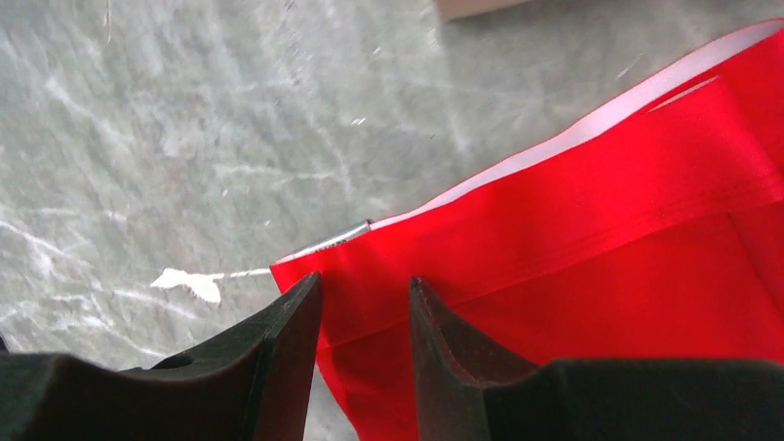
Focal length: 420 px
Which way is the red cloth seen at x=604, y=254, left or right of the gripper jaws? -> Right.
